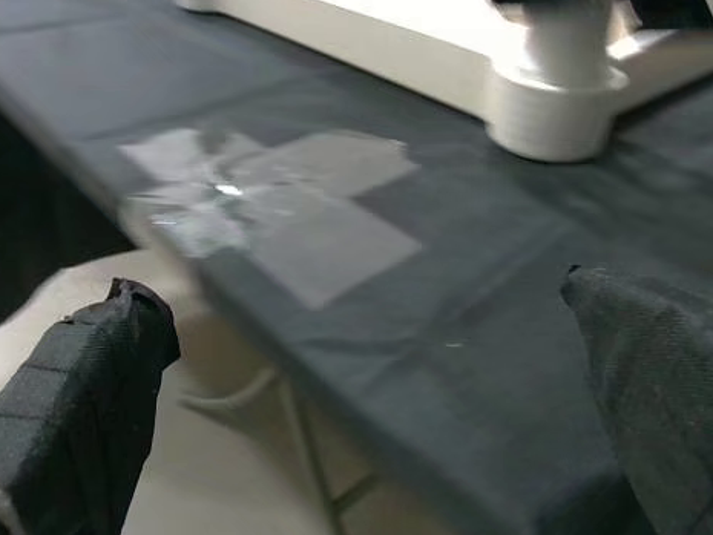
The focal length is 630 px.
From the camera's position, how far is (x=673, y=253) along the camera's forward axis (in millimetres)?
235

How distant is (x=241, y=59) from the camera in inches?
15.83

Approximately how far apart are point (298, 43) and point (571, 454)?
0.349 m

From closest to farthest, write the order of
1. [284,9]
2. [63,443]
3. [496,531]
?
[63,443]
[496,531]
[284,9]

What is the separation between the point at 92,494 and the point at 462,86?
0.983 ft

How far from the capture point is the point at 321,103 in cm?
34.5

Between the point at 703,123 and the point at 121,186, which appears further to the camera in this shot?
the point at 703,123

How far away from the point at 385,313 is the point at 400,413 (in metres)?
0.040

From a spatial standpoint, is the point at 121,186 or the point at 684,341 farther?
the point at 121,186

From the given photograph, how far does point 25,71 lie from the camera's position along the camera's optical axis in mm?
376

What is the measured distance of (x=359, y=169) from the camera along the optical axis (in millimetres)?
285

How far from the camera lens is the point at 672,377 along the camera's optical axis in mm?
78

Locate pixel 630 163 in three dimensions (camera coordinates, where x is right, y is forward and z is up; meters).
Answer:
(0.129, 0.295, 0.049)

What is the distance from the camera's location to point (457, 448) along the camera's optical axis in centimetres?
16.5

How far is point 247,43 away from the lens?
0.429 m

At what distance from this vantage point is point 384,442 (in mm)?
172

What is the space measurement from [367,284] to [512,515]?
91 mm

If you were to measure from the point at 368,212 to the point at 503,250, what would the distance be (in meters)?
0.057

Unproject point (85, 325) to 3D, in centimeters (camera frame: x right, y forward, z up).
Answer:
(-3.6, 8.2, -0.8)

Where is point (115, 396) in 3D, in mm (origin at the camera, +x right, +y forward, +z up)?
(-32, 81, -17)

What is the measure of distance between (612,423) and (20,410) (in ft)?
0.257

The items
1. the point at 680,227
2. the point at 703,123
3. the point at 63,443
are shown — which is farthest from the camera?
the point at 703,123

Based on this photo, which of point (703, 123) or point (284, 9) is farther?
point (284, 9)
